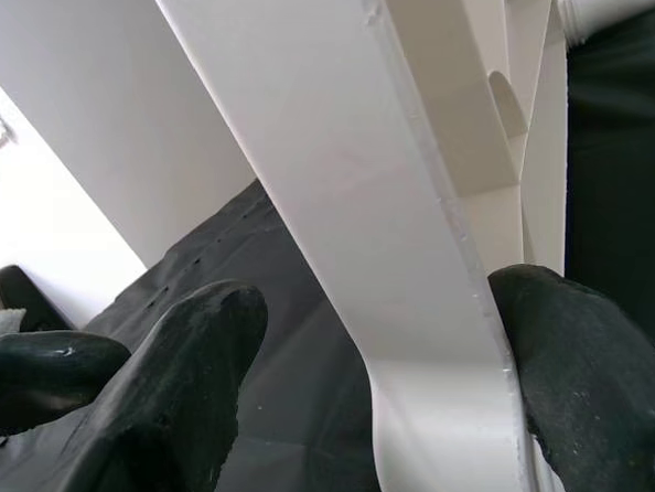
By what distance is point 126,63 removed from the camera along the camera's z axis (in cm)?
83.7

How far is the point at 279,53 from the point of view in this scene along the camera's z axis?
2.53 inches

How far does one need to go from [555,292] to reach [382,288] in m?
0.029

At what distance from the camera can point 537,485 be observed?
0.083m

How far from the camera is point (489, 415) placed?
0.279 ft

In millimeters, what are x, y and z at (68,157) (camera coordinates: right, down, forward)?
(-447, -154, 776)

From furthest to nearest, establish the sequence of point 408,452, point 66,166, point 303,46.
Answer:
point 66,166, point 408,452, point 303,46

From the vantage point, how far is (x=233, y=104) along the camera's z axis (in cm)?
7.1

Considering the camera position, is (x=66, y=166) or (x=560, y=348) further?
(x=66, y=166)

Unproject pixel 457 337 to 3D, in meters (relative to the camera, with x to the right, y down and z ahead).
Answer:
(0.023, 0.016, 0.080)

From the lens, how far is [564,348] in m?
0.069

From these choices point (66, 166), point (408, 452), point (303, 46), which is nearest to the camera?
point (303, 46)

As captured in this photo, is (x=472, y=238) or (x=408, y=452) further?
(x=408, y=452)

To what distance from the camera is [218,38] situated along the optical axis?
0.217 feet

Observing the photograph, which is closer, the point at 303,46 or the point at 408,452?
the point at 303,46

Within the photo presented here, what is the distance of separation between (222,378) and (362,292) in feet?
0.095

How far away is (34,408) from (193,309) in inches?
3.65

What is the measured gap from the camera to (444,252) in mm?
71

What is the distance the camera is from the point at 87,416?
6.2 centimetres

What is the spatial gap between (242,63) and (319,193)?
2.3cm

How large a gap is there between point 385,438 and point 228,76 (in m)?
0.083

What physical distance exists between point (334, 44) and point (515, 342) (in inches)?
2.38

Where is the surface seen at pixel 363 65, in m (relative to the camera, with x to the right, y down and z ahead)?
(0.005, -0.025, 0.061)
